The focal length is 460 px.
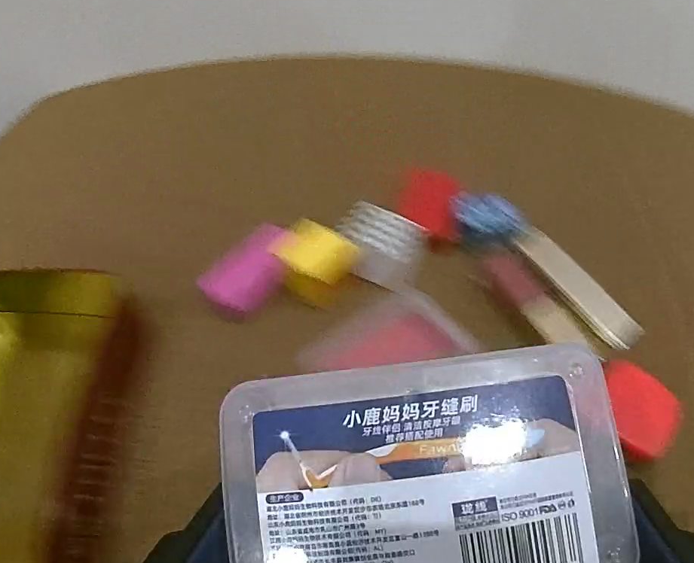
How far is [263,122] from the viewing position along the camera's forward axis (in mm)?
409

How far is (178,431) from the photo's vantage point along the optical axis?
0.238m

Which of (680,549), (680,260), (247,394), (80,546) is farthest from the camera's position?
(680,260)

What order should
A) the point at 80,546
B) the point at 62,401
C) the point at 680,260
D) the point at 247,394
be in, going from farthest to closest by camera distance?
the point at 680,260 > the point at 62,401 > the point at 80,546 > the point at 247,394

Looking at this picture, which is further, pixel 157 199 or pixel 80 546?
pixel 157 199

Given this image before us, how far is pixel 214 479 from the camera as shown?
0.220 meters

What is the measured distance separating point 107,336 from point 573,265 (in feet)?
0.925

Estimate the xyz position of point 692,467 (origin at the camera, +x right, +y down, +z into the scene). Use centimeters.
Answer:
(19.4, 10.1, 19.4)

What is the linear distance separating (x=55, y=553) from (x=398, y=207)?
28.7 cm

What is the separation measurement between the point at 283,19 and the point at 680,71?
412mm

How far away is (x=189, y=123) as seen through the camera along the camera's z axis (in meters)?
0.426

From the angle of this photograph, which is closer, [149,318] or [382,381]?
[382,381]

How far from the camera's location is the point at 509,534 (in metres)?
0.073

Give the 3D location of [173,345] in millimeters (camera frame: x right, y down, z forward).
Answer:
(-108, 36, 272)

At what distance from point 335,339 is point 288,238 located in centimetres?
7.1

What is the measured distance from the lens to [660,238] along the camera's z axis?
0.972ft

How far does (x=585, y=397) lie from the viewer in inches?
3.25

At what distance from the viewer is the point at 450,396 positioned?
0.087m

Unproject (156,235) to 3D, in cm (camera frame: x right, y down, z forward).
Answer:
(-14.6, -3.9, 33.2)

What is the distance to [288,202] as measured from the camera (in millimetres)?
337

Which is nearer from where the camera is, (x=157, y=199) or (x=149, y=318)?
(x=149, y=318)

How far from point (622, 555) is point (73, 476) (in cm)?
24.0

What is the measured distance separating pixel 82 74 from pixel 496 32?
516mm
